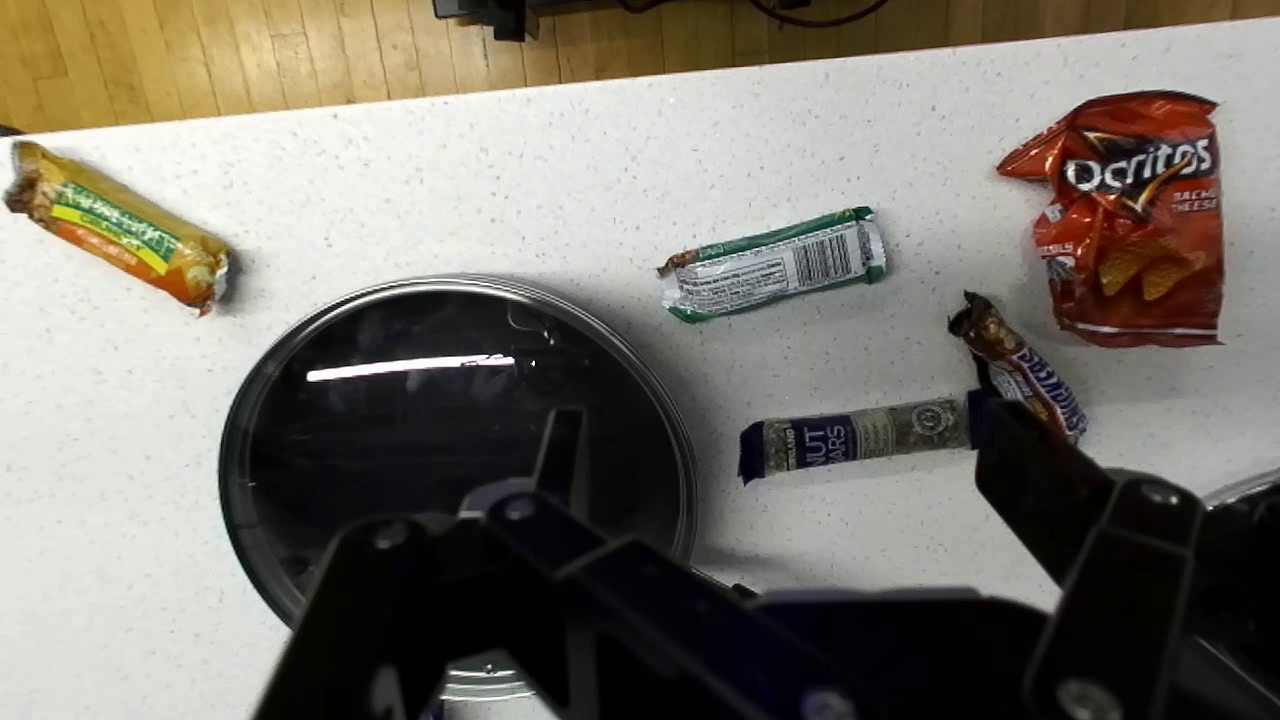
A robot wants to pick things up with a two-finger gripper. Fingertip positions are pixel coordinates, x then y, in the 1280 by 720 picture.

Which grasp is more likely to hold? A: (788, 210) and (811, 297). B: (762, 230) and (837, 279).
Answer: A

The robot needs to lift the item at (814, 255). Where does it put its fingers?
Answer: [[757, 215], [778, 308]]

